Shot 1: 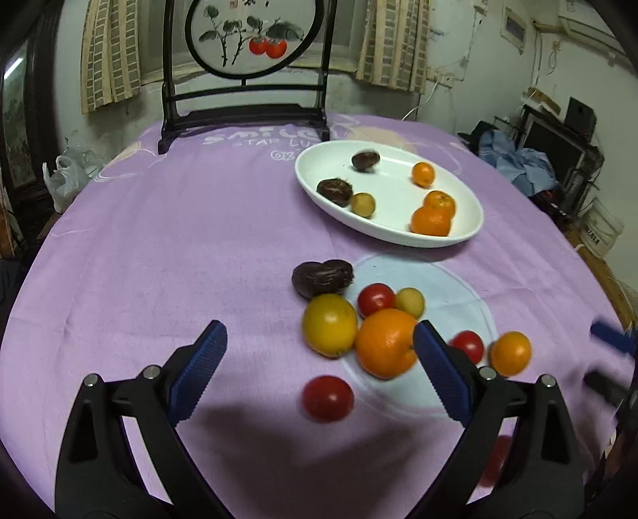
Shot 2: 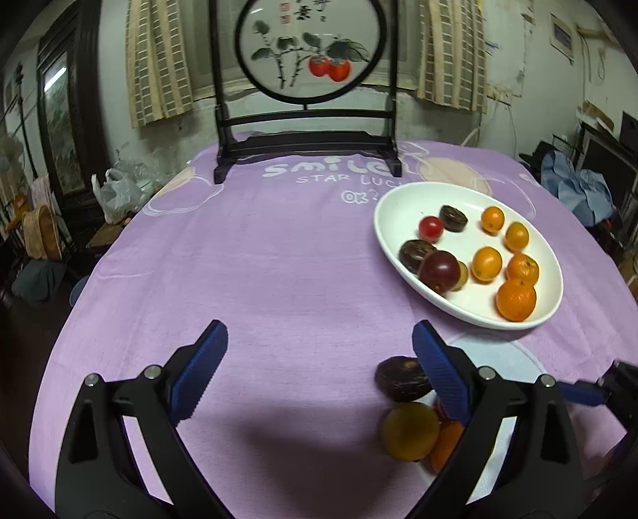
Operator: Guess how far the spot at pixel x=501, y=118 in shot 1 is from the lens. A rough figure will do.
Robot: Its depth is about 42 inches.
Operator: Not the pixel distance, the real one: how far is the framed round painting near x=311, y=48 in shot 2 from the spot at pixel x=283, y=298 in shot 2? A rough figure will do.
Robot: Just about 17 inches.
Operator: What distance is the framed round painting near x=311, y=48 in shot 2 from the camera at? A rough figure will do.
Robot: I'd say 13 inches.
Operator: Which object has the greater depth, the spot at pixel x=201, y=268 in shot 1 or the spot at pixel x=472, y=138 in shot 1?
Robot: The spot at pixel x=472, y=138 in shot 1 lies farther out.
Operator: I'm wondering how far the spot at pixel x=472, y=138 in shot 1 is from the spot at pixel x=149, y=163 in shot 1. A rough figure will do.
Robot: The distance is about 55 inches.
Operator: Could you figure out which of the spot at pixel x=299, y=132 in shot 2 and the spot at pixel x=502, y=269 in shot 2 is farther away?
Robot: The more distant is the spot at pixel x=299, y=132 in shot 2.
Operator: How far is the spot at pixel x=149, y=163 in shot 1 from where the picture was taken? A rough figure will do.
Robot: 13 inches, roughly.
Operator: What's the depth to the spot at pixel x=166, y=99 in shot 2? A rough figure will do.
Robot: The depth is 30 inches.
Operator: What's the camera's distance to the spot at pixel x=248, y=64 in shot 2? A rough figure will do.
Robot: Approximately 15 inches.
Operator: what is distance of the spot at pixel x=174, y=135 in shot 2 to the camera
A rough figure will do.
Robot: It's about 38 inches away.
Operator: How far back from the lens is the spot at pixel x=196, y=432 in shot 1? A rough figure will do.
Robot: The spot at pixel x=196, y=432 in shot 1 sits about 4 inches away.
